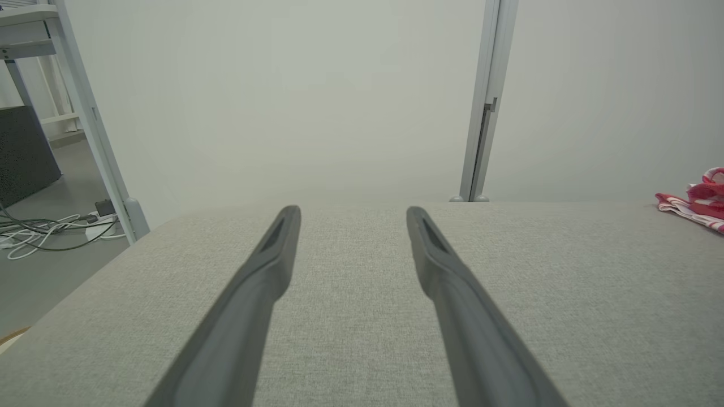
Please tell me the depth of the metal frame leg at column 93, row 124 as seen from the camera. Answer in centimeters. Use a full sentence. The metal frame leg at column 93, row 124 has a depth from the camera of 76.2 cm.
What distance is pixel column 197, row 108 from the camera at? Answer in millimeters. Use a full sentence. From the lens, pixel column 197, row 108 is about 708 mm away.
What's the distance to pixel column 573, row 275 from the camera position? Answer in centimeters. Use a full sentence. From where the picture was taken, pixel column 573, row 275 is about 29.3 cm away.
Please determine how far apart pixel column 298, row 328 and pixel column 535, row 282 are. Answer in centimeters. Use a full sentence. The actual distance between pixel column 298, row 328 and pixel column 535, row 282 is close to 24.2 cm.
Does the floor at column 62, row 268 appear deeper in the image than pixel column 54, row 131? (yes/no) no
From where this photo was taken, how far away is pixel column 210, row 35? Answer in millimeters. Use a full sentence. From the lens, pixel column 210, row 35 is about 634 mm away.
